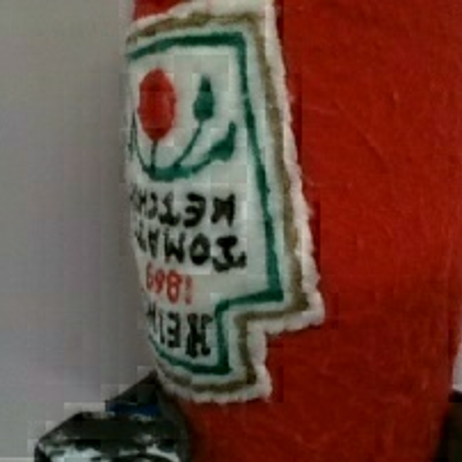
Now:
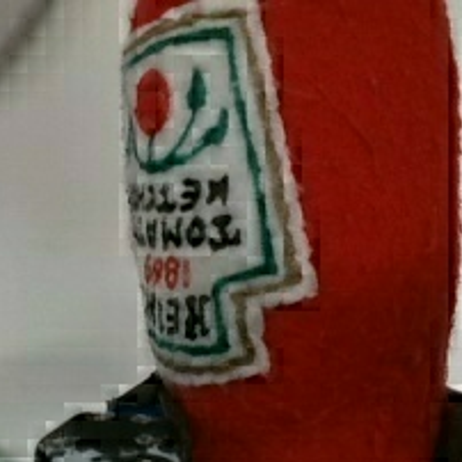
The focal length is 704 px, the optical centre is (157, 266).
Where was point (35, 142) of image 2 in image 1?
out of view
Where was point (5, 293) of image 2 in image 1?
out of view
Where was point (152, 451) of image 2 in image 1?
on the gripper
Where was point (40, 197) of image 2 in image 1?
out of view
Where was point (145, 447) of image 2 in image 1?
on the gripper
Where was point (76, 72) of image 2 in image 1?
out of view
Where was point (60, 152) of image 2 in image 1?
out of view
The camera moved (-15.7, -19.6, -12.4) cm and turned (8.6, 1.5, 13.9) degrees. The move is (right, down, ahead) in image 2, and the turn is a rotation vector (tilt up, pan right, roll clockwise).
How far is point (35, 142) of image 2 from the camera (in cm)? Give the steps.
Same point in image 1: out of view, so can't triangulate
Estimated depth ≈ 31.4 cm
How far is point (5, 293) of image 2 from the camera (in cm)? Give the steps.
Same point in image 1: out of view, so can't triangulate
Estimated depth ≈ 30.7 cm
